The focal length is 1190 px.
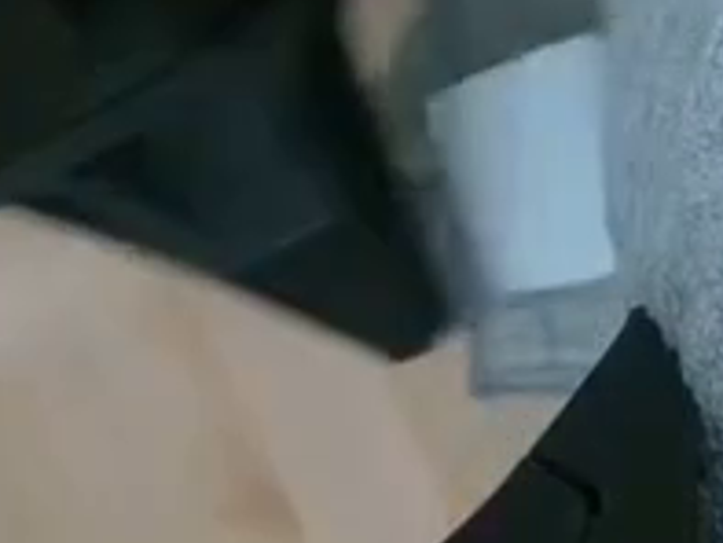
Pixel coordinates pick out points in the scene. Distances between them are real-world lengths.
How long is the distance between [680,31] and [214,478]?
228mm

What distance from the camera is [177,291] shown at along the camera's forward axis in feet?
1.03

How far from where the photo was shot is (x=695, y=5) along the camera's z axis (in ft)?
0.34

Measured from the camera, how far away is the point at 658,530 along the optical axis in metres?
0.07

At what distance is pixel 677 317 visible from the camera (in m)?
0.09

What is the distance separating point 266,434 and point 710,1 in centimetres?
21.1

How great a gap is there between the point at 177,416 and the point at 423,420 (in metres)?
0.08

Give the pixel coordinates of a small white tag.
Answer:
(526, 185)

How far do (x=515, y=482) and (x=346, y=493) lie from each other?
210 mm

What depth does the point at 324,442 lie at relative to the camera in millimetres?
282

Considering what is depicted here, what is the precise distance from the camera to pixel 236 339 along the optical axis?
0.30m

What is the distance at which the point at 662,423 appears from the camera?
0.08 meters

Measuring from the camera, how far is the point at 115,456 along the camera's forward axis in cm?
33.8

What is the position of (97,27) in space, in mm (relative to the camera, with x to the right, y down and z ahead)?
(-29, -28, 141)

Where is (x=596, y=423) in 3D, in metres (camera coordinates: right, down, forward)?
(0.016, 0.010, 0.079)
